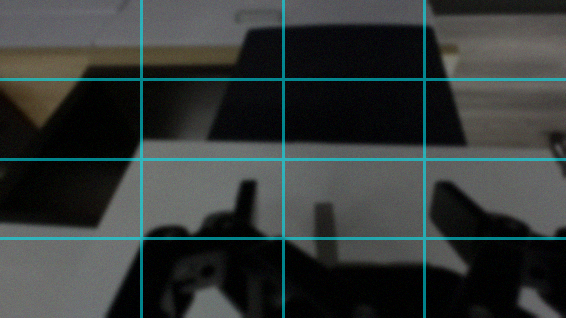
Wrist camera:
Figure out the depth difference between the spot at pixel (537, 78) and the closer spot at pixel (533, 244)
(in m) Roughly 1.565 m.
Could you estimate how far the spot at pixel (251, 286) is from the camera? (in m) Roughly 0.097 m.
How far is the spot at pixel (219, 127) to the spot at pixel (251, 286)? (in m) Roughly 0.343 m.
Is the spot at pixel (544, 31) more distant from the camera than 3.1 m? Nope.
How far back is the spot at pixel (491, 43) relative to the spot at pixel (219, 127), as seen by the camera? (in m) Roughly 1.123 m.
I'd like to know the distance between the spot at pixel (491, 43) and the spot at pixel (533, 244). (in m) Roughly 1.789 m.
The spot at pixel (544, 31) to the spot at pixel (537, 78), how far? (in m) Roughly 0.299 m.
